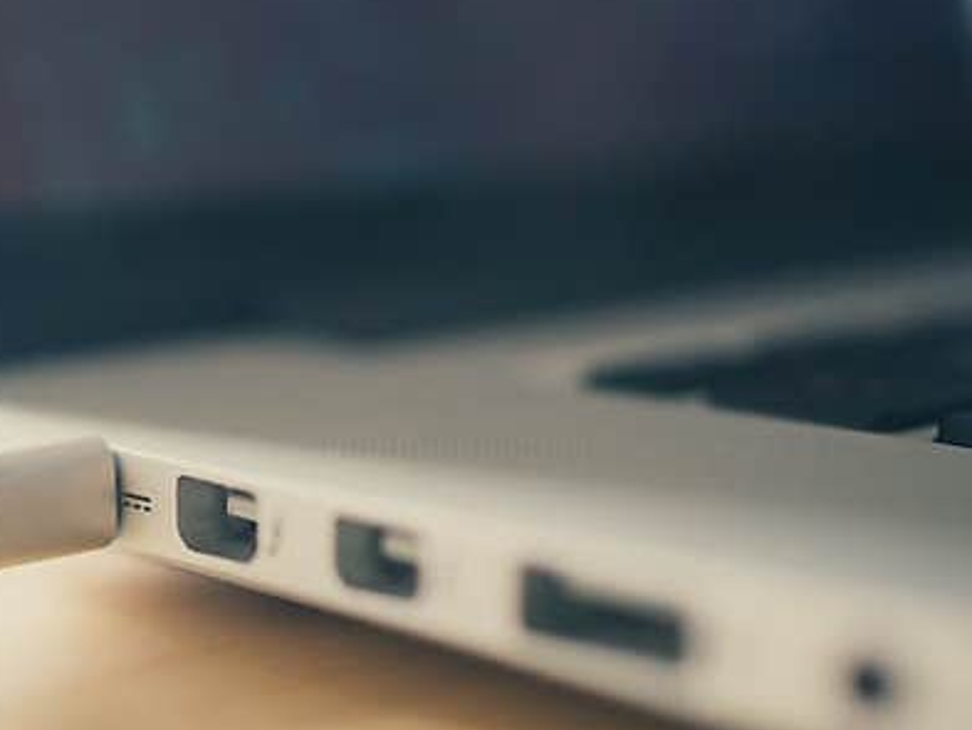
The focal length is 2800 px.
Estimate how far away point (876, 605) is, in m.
0.178
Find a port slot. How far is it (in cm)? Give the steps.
Position in the image: (599, 617)
Endpoints: (523, 595), (686, 644)
Size in pixels = √((686 − 523)² + (644 − 595)²) = 170 px
True size ≈ 1.2 cm
Distance = focal length × true size / size in pixels = 2800 × 1.2 / 170 = 19.8 cm
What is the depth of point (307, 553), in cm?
21.6
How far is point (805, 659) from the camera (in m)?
0.182
